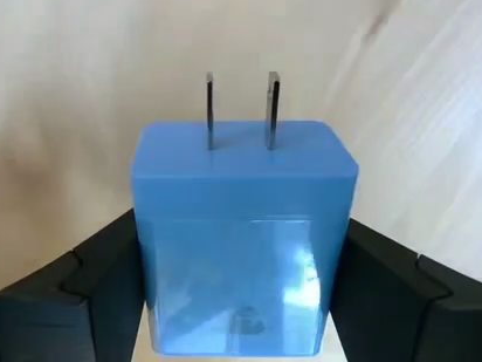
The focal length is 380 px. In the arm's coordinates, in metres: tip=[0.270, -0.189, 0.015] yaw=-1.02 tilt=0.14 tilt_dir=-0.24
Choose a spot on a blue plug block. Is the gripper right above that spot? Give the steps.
Blue plug block: at (241, 234)
Going straight down, the gripper lands at: (230, 221)
Gap right in the image: about -0.004 m
Gap up in the image: about 0.009 m (as if seen from straight overhead; perspective puts the point's pixel below the landing spot)
Image right, in the arm's axes = (cos(yaw), sin(yaw)) = (cos(-1.02), sin(-1.02)) = (0.523, -0.852)
Image up, in the arm's axes = (-sin(yaw), cos(yaw)) = (0.852, 0.523)
Move = gap right * image right + gap up * image up = -0.004 * (0.523, -0.852) + 0.009 * (0.852, 0.523) = (0.006, 0.008) m
Target = tip + move = (0.270, -0.189) + (0.006, 0.008) = (0.276, -0.181) m
Distance to move = sqrt(0.006^2 + 0.008^2) = 0.010 m
Lined up (within 0.02 m)? 0.010 < 0.02, so yes
